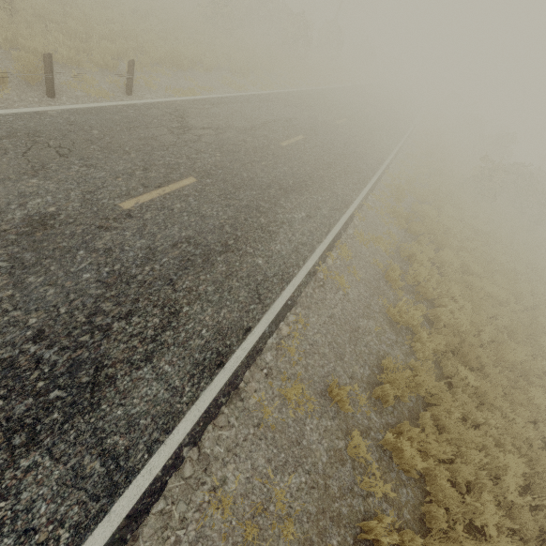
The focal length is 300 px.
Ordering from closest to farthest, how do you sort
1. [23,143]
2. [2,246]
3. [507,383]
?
[2,246], [23,143], [507,383]

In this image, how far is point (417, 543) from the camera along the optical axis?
4216 millimetres

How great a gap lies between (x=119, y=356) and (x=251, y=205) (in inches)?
198

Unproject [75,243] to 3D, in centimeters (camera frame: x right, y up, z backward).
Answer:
(-327, 49, -505)

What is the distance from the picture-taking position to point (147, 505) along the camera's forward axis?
3441 mm

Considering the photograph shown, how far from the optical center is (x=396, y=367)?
251 inches

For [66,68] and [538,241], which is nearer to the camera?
[66,68]

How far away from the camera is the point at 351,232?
387 inches

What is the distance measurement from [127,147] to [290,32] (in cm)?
2415

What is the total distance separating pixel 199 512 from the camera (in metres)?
3.63

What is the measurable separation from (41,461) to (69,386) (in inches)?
31.0

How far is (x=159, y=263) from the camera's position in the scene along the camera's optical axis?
18.1 ft

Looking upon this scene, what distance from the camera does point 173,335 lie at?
15.6 ft

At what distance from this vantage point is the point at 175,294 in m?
5.25

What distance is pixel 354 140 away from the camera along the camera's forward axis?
16.3 m

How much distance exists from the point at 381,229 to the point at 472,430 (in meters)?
6.91

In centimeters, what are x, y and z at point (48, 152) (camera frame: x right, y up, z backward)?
(-459, 246, -624)

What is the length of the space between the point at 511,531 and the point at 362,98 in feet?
96.1

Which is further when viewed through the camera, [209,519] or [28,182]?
[28,182]

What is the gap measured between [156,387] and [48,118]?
690 centimetres

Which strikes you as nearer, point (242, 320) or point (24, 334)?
point (24, 334)

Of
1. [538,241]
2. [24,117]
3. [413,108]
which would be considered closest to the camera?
[24,117]
